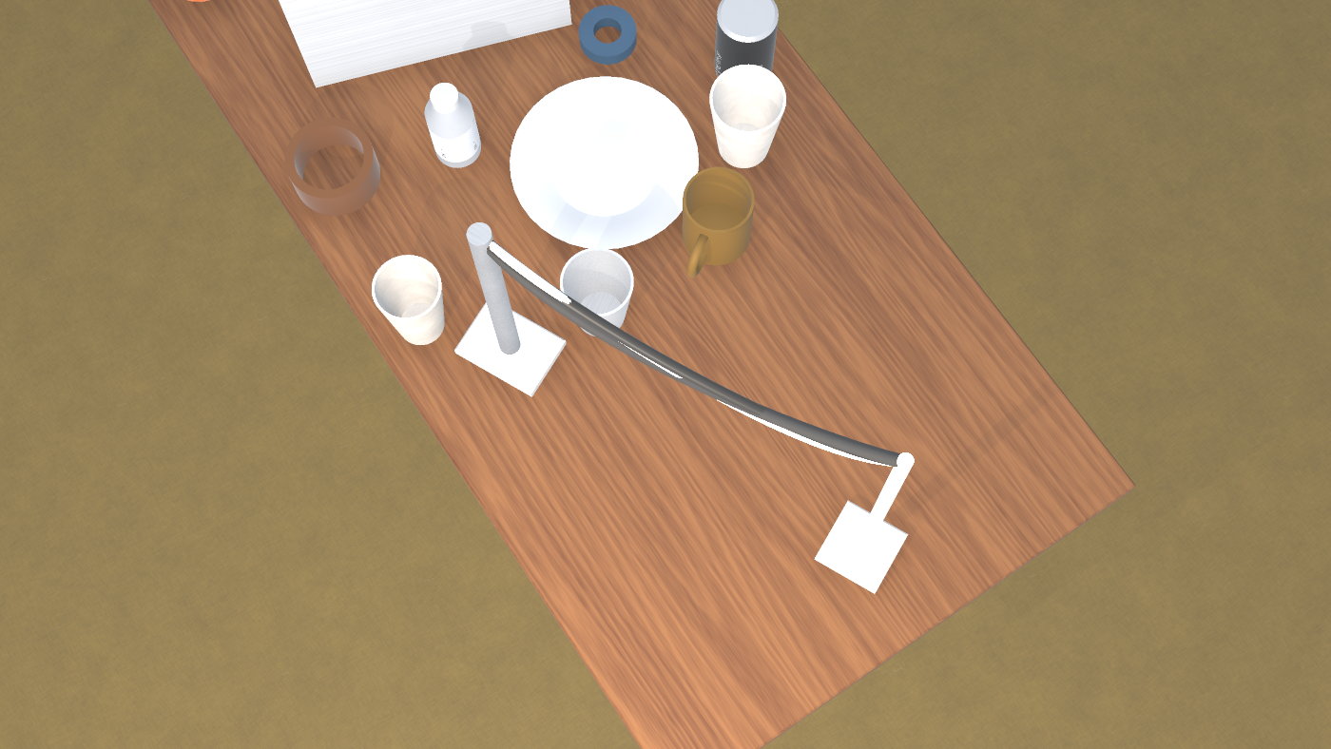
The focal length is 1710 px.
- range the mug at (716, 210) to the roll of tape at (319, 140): 0.45 metres
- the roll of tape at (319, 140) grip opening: 0.09 metres
